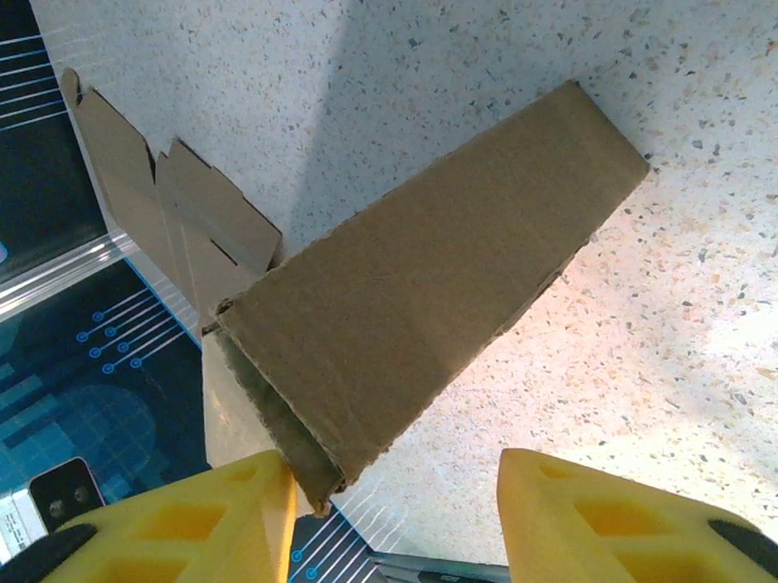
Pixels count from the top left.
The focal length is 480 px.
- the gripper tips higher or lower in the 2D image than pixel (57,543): higher
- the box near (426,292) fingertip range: 1.5 in
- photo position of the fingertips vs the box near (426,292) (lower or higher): lower
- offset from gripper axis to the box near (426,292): right by 0.2 in, up by 1.1 in
